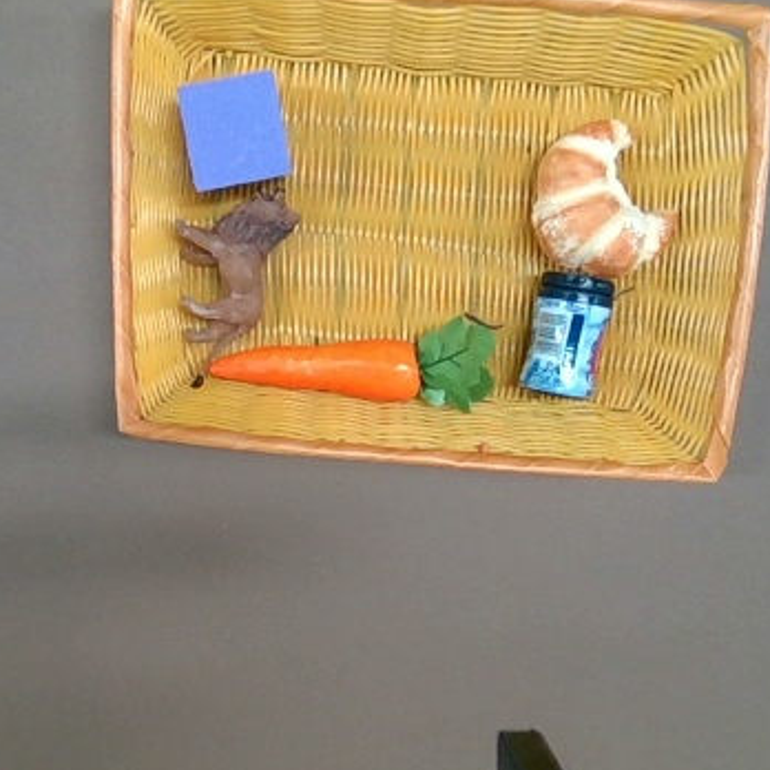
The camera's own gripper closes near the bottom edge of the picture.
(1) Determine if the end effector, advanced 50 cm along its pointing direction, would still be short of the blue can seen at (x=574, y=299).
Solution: No
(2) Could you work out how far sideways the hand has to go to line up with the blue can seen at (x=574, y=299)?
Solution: 7.3 in right
